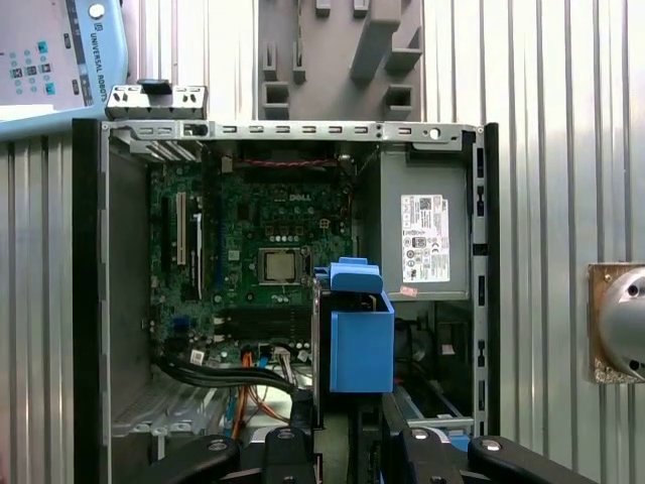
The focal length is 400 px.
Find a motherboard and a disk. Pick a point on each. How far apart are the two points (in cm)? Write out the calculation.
Motherboard: pixel (267, 252), depth ~ 48.1 cm
Disk: pixel (361, 343), depth ~ 12.1 cm
Offset across the image ~ 8.1 cm
Depth offset = 48.1 - 12.1 = 36.0 cm
Total distance = sqrt(offset across the image**2 + depth offset**2) = sqrt(8.1**2 + 36.0**2) = 36.9 cm
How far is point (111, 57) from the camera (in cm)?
45.5
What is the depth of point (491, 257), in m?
0.34
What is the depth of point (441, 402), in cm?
40.1
